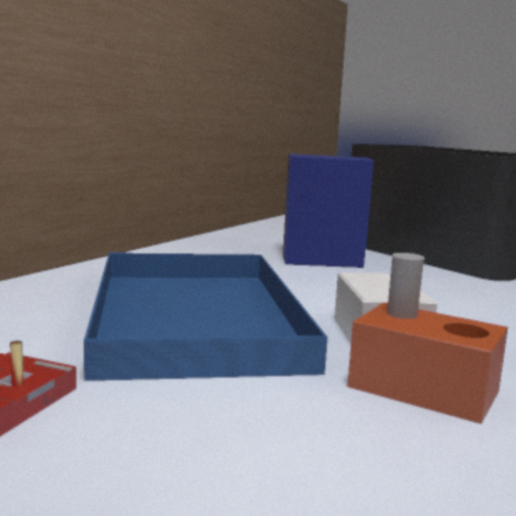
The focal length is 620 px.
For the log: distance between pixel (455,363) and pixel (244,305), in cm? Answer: 19.2 centimeters.
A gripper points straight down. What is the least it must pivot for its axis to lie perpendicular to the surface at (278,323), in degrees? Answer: 1°.
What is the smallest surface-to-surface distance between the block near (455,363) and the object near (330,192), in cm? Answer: 24.0 centimeters.
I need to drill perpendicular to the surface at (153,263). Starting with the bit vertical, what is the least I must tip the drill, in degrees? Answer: 90°.
